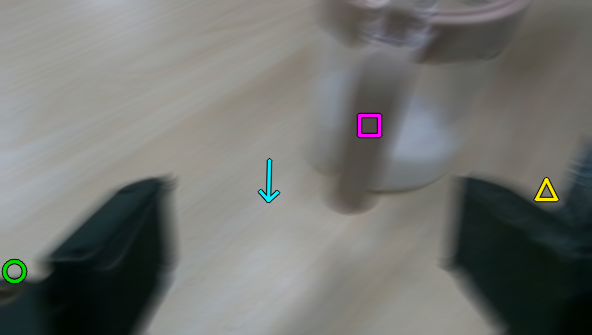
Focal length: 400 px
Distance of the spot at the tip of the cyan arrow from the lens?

0.197 m from the camera.

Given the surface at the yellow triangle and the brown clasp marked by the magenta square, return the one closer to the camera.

The brown clasp marked by the magenta square is closer.

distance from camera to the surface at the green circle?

I'd say 0.160 m.

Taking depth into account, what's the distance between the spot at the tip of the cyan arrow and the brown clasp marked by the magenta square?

approx 0.078 m

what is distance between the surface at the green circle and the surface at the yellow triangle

About 0.257 m, straight-line.

